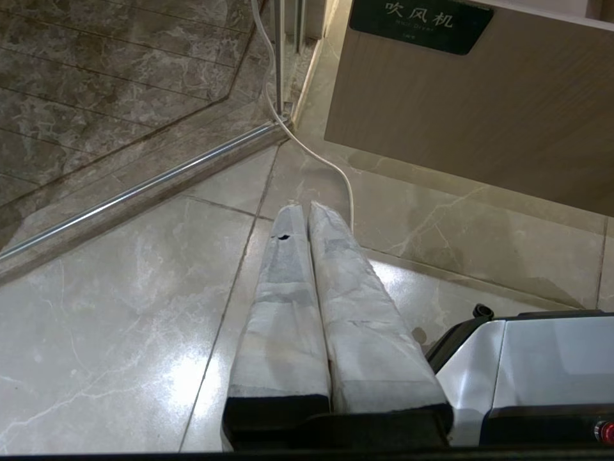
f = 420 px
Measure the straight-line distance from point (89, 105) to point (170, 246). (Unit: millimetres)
302

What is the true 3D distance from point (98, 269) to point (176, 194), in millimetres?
180

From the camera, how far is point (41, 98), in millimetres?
720

